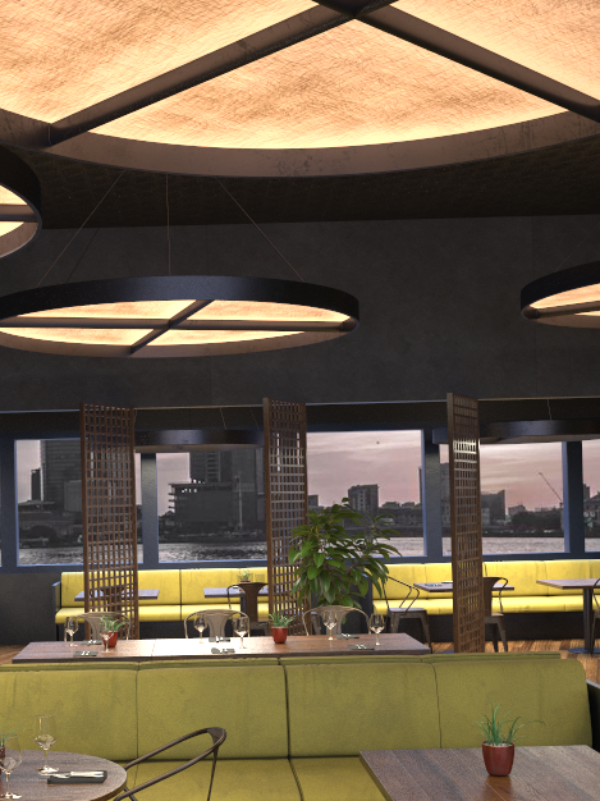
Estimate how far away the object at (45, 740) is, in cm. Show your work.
Edges: (44, 714), (45, 775)
Actual span ≈ 22.7 cm
Apparent span = √((45 - 44)² + (775 - 714)²) = 61 px
Focal length ≈ 1130 px
Distance from the camera = focal length × actual span / apparent span = 1130 × 22.7 / 61 = 420.5 cm
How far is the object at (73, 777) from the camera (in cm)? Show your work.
Edges: (46, 777), (106, 776)
Actual span ≈ 21.6 cm
Apparent span = √((106 - 46)² + (777 - 776)²) = 60 px
Distance from the camera = focal length × actual span / apparent span = 1130 × 21.6 / 60 = 406.8 cm
